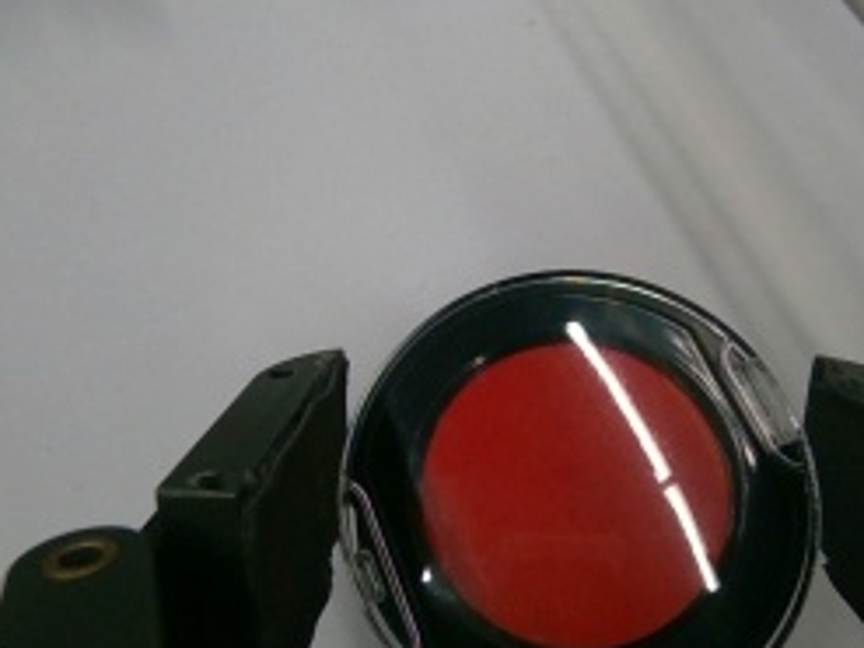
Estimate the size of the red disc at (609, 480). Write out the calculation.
Actual span ≈ 3.3 cm
Opposite edges: (437, 567), (713, 429)
Apparent span = √((713 − 437)² + (567 − 429)²) = 309 px
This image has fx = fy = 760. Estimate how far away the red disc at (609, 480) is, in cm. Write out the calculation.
Distance from the camera = focal length × actual span ÷ apparent span = 760 × 3.3 ÷ 309 = 8.1 cm
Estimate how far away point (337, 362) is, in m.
0.096
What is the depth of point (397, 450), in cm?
8.4
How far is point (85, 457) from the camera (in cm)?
13.2
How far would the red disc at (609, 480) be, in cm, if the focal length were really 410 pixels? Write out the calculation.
Distance from the camera = focal length × actual span ÷ apparent span = 410 × 3.3 ÷ 309 = 4.4 cm
